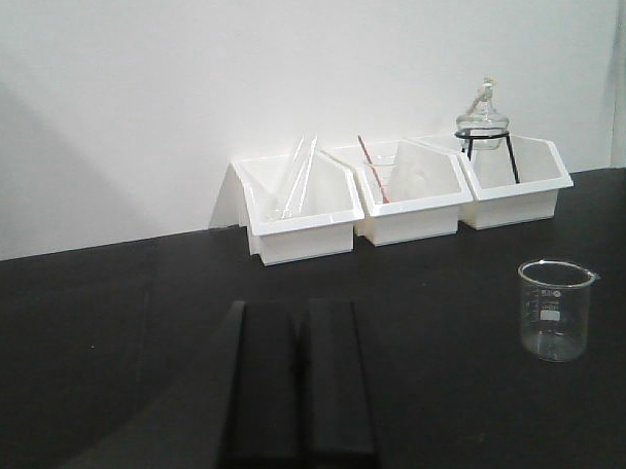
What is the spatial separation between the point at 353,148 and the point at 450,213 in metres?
0.236

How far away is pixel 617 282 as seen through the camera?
576 millimetres

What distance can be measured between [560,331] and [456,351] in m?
0.087

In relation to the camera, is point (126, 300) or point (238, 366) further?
point (126, 300)

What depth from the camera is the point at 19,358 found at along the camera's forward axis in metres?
0.516

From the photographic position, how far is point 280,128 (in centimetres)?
85.2

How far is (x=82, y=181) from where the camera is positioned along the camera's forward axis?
797 mm

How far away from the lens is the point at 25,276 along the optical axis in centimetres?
72.7

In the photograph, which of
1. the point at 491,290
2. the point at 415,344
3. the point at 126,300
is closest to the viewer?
the point at 415,344

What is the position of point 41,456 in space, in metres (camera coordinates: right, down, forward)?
(-0.202, 0.165, 0.384)

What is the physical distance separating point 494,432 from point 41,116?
73.0 cm

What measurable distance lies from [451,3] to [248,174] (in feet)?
1.487

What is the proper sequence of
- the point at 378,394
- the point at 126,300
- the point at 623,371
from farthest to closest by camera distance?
the point at 126,300 → the point at 623,371 → the point at 378,394

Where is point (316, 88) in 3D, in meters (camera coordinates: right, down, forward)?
(0.006, -0.246, 0.847)

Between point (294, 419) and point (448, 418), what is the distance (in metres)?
0.343

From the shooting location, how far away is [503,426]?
1.243 feet

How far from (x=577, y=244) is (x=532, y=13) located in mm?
465

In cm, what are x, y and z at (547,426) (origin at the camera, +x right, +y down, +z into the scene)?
(16.5, 13.5, 37.4)

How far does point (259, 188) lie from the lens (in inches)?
33.72

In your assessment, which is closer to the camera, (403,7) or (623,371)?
(623,371)

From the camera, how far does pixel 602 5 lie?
936 millimetres

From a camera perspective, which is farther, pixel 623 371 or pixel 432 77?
pixel 432 77

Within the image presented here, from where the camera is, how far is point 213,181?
33.51 inches
